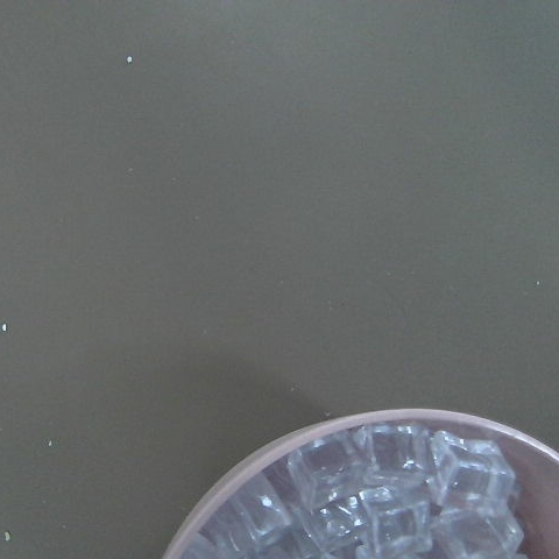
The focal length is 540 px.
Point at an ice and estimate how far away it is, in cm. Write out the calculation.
Location: (327, 468)
Edge pixels: (293, 483), (361, 457)
Size in pixels = √((361 - 293)² + (483 - 457)²) = 73 px
True size ≈ 2.8 cm
Distance from the camera = focal length · true size / size in pixels = 540 · 2.8 / 73 = 20.7 cm
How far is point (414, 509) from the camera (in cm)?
21.3
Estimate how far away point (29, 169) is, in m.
0.277
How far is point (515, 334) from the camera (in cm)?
30.0
